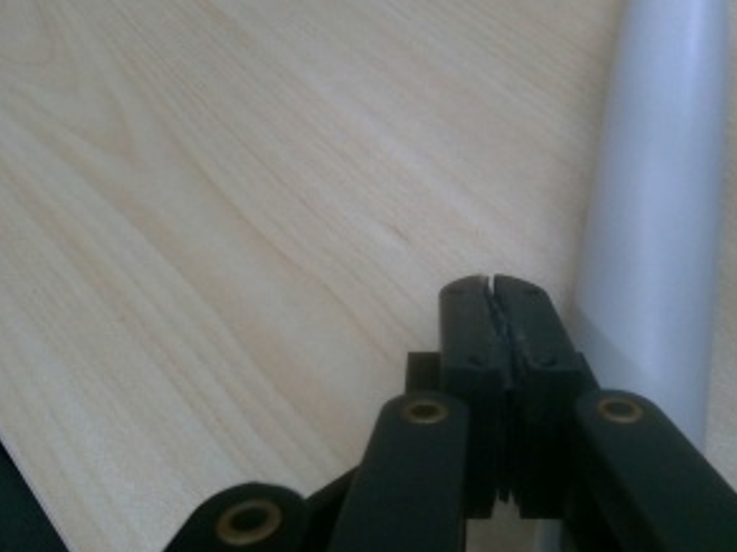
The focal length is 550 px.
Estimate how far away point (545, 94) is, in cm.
13.9
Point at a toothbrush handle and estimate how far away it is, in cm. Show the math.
Position in the image: (657, 196)
Endpoints: (592, 206), (721, 215)
Size in pixels = sqrt((721 - 592)**2 + (215 - 206)**2) = 129 px
Actual size ~ 2.7 cm
Depth = focal length * actual size / size in pixels = 550 * 2.7 / 129 = 11.5 cm
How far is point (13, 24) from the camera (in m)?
0.166
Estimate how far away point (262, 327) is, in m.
0.125
